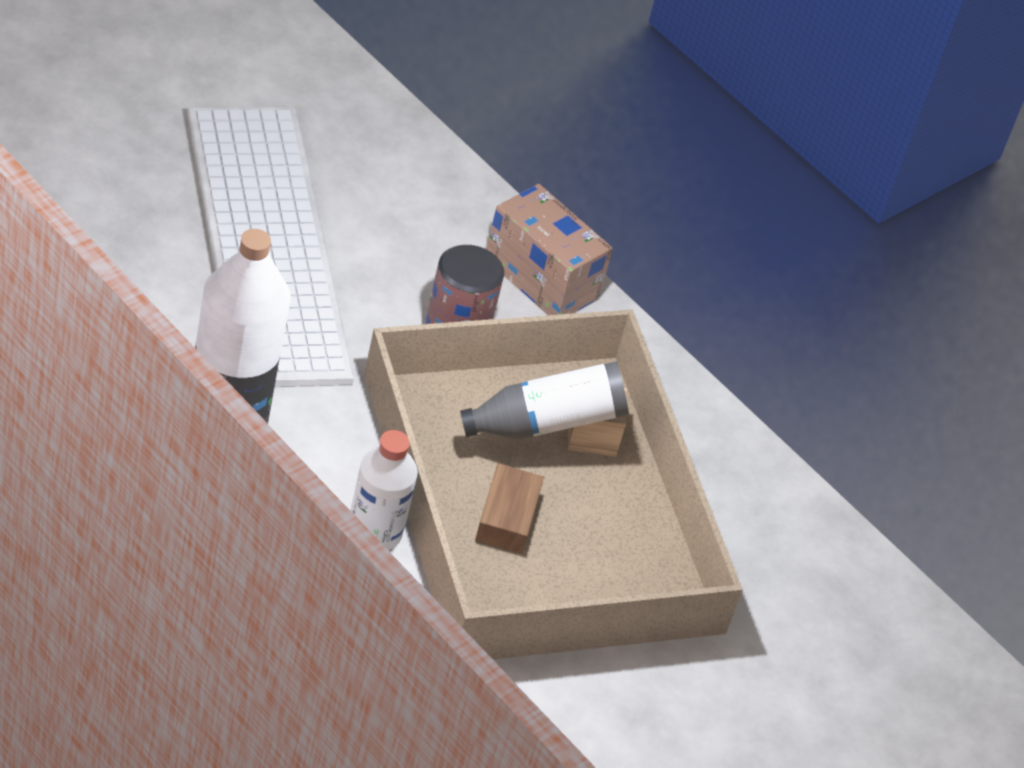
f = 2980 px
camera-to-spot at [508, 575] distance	3.12 m
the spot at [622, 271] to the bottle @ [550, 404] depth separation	1.20 m
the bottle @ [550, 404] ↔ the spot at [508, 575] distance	0.19 m
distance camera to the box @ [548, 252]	3.35 m
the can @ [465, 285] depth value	3.25 m
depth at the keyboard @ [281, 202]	3.42 m
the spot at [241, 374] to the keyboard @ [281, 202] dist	0.43 m
